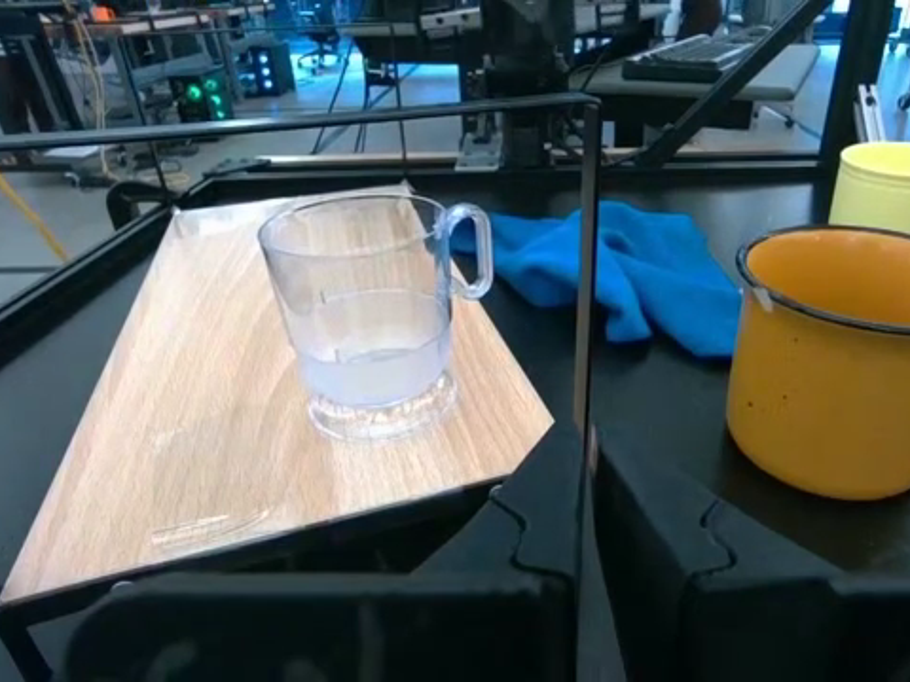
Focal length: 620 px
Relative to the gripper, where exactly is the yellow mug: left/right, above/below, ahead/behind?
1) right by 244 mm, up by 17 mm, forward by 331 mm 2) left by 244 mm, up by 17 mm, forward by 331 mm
1

